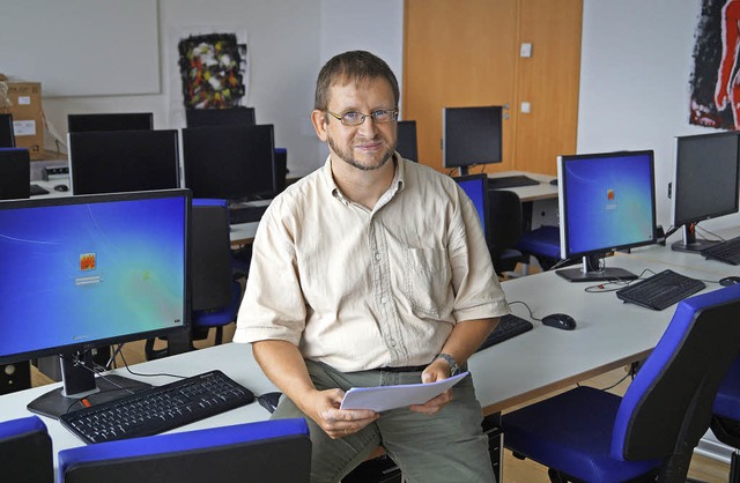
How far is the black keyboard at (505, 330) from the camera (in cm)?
274.0
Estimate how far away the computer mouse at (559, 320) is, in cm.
281.1
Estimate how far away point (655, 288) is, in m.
3.203
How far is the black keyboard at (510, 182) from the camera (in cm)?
595.3
